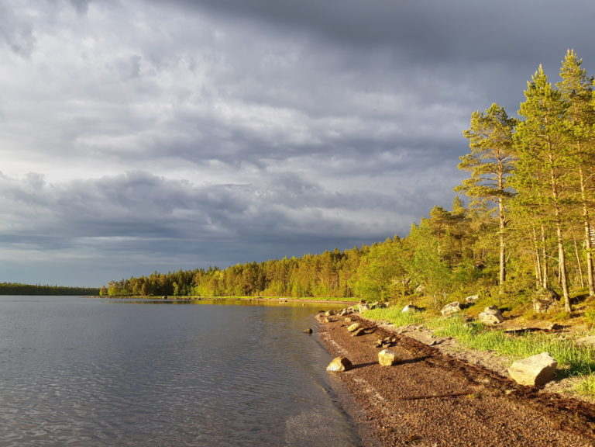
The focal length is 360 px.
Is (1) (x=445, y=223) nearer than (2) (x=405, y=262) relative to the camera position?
No

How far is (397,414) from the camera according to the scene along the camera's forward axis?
15.3 meters

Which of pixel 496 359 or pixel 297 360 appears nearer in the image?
pixel 496 359

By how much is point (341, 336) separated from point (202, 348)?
16.0 meters

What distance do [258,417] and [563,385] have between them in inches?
512

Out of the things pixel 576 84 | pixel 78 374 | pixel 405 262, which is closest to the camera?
pixel 78 374

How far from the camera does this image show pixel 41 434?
14.4m

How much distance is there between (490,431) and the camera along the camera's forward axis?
485 inches

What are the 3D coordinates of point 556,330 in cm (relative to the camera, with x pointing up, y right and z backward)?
(-734, 1773, -2461)

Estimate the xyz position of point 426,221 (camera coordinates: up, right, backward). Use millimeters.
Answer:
(416, 27702, -77250)

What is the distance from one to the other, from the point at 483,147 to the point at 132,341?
4560 centimetres

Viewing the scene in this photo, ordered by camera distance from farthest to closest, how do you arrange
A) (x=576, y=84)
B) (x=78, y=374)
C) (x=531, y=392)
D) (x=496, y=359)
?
1. (x=576, y=84)
2. (x=78, y=374)
3. (x=496, y=359)
4. (x=531, y=392)

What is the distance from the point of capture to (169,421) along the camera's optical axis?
15.7 metres

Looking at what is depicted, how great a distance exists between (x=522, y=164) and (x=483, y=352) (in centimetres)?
1629

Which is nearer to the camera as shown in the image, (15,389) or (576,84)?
(15,389)

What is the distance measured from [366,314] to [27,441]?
52.2m

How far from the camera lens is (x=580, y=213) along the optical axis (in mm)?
28609

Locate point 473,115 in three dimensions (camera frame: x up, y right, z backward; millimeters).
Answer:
(12375, 20181, -41188)

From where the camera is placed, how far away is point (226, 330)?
172ft

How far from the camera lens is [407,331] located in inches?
1430

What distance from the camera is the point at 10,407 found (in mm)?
17609

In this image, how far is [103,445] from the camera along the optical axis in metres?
13.5

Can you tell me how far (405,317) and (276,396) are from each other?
28.2m
